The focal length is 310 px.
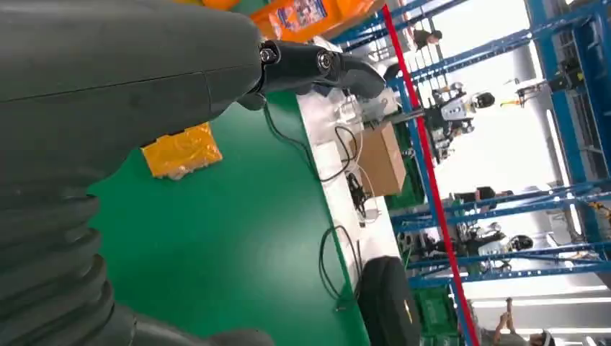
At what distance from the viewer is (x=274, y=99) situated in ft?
2.19

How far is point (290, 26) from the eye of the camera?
1.749ft

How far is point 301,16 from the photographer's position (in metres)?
0.52
